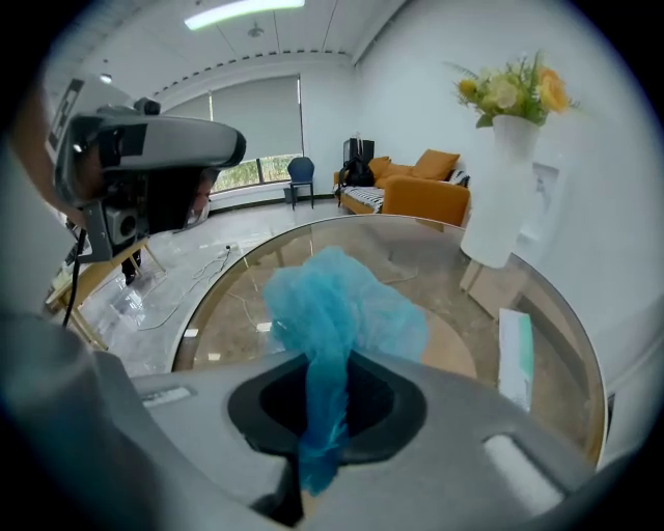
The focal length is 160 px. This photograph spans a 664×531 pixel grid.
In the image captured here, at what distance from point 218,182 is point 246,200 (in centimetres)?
75.0

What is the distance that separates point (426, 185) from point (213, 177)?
1061mm

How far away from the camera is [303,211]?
7.591 feet

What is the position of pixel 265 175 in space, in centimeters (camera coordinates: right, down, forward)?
(-133.7, -176.0, 265.9)

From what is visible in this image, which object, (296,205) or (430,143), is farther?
(296,205)

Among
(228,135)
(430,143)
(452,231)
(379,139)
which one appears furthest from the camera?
(379,139)

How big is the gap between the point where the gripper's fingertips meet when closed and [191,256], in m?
1.73

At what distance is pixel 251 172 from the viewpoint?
256.1cm

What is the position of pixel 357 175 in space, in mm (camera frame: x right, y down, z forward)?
(270, -1025, 1621)

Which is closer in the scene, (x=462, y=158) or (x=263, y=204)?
(x=462, y=158)

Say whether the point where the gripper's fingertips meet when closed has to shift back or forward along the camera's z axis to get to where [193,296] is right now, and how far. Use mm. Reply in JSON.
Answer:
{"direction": "forward", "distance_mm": 657}

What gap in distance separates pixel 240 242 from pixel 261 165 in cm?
206.3

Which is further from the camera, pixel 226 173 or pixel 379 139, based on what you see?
pixel 226 173

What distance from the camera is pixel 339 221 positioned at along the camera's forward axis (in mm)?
383

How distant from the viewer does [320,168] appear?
2.69 metres

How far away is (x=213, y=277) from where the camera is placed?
92.3 centimetres

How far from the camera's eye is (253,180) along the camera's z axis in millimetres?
2656

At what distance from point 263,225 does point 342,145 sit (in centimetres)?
217.4

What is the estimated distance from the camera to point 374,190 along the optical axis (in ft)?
4.66

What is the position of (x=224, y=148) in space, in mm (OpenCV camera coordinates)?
(-62, -67, 66)

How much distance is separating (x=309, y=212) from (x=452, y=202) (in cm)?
184.7

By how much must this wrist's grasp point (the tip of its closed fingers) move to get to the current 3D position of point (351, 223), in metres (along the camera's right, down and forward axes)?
(0.051, -0.158, 0.273)

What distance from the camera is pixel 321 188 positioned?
9.520ft

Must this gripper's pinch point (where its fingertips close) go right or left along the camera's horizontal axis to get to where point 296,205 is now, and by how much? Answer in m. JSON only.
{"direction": "left", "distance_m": 0.651}

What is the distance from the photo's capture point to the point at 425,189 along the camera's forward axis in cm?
82.2

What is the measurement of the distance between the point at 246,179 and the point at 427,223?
336.1 centimetres

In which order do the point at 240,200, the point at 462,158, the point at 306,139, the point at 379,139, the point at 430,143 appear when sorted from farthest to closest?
the point at 240,200, the point at 306,139, the point at 379,139, the point at 430,143, the point at 462,158
